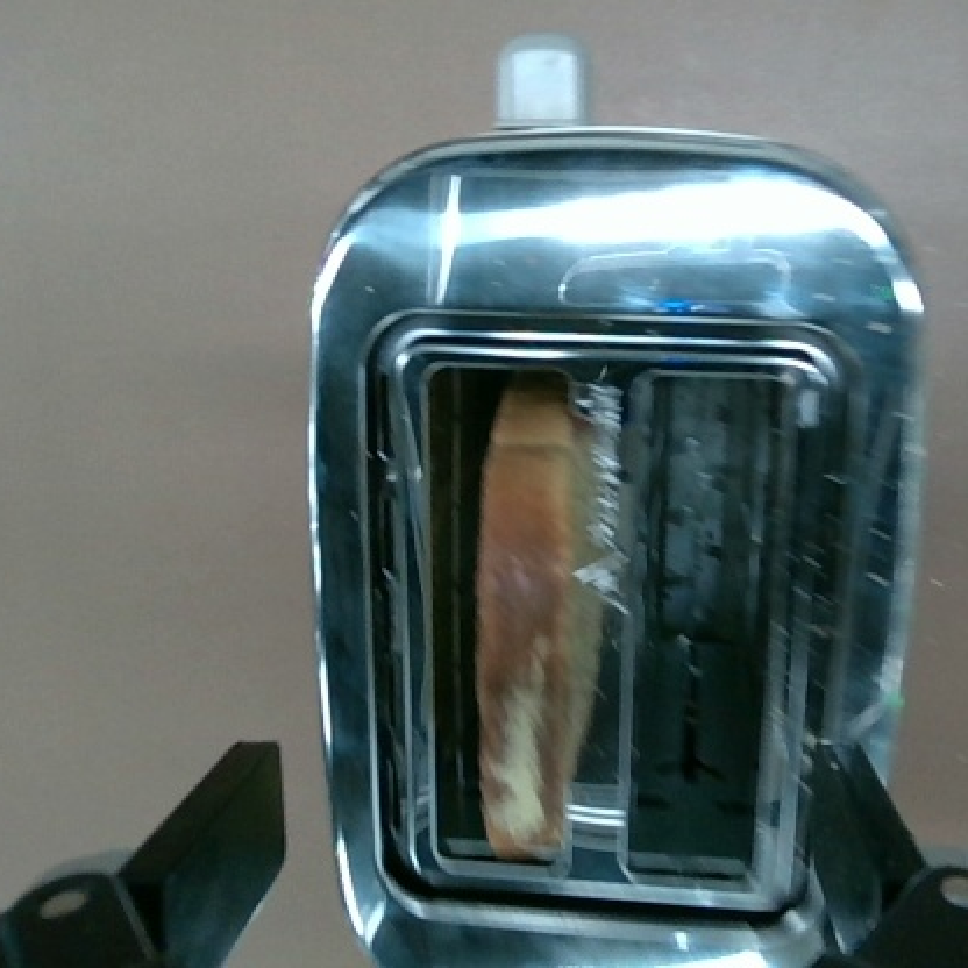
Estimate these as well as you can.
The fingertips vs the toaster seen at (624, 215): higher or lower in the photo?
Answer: lower
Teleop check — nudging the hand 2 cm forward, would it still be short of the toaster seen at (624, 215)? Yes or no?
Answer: yes
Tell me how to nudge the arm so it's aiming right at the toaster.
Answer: right 1.4 cm and up 10.5 cm
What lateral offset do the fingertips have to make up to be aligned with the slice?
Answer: left 0.5 cm
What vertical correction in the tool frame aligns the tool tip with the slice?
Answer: up 2.1 cm
